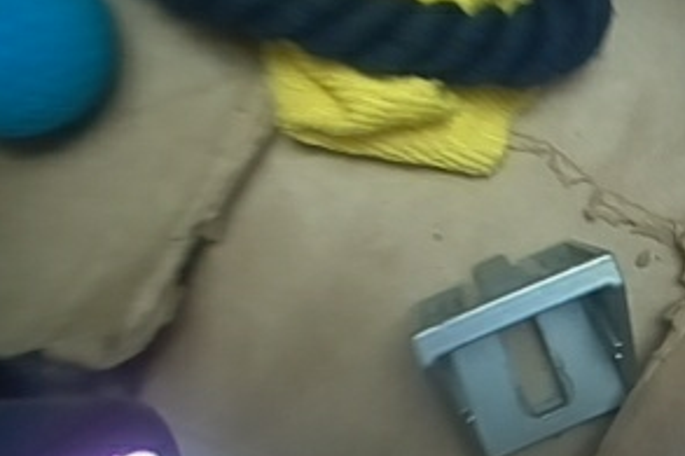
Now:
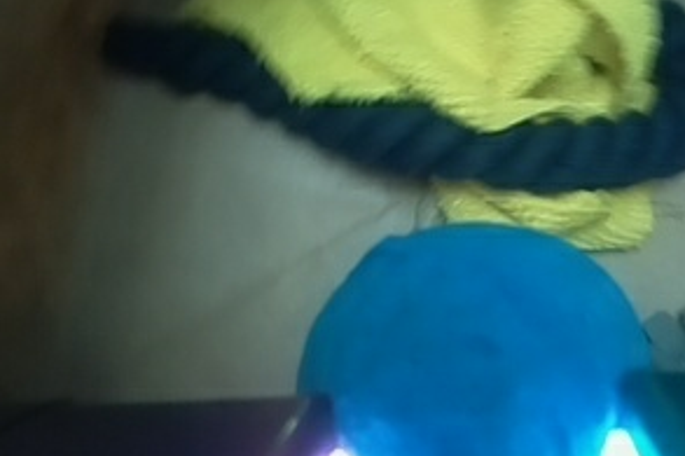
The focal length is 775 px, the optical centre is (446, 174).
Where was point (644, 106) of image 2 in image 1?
[507, 5]
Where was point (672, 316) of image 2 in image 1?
[510, 263]
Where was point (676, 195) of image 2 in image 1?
[540, 129]
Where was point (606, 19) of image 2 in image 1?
out of view
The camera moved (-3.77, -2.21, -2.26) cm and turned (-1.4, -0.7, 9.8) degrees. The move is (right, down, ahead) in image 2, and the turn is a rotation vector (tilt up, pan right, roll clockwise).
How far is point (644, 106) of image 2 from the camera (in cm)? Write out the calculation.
Same point in image 1: (507, 5)
Lens distortion: small
Corrected for the turn = (507, 5) rotated by (1.4, 0.7, -9.8) degrees = (485, -24)
Shift in x = 485 - 644 = -159 px
Pixels from centre = 485 - 446 = 39 px
Depth = (focal length * move right - pixels from centre * move ahead) / shift = (775 * (-3.77) - 39 * (-2.26)) / (-159) = (-2921.75 - (-88.14)) / (-159) = -2833.61 / (-159) = 17.8 cm
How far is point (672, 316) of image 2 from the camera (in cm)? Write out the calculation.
Same point in image 1: (510, 263)
Lens distortion: small
Corrected for the turn = (510, 263) rotated by (1.4, 0.7, -9.8) degrees = (532, 231)
Shift in x = 532 - 672 = -140 px
Pixels from centre = 532 - 446 = 86 px
Depth = (focal length * move right - pixels from centre * move ahead) / shift = (775 * (-3.77) - 86 * (-2.26)) / (-140) = (-2921.75 - (-194.36)) / (-140) = -2727.39 / (-140) = 19.5 cm
